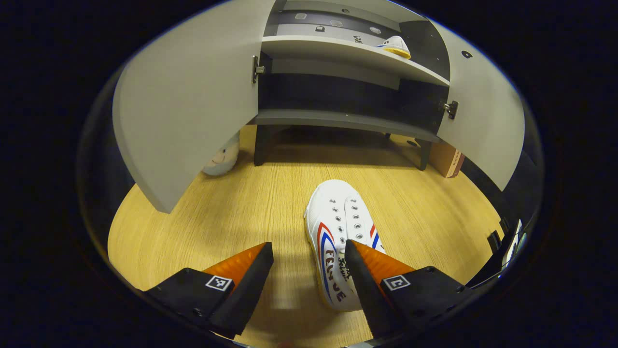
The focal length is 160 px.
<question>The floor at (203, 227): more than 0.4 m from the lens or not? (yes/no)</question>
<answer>no</answer>
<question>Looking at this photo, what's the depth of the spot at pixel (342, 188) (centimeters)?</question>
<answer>About 24.8 cm from the camera.</answer>
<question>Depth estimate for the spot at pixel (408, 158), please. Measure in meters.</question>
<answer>It's roughly 0.444 m from the lens.</answer>
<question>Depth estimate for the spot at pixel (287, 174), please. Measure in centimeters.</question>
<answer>It's 33.3 cm away.</answer>
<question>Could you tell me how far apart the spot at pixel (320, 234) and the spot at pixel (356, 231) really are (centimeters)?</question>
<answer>I'd say 4.6 cm.</answer>
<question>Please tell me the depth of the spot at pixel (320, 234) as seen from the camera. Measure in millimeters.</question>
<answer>Looks like 177 mm.</answer>
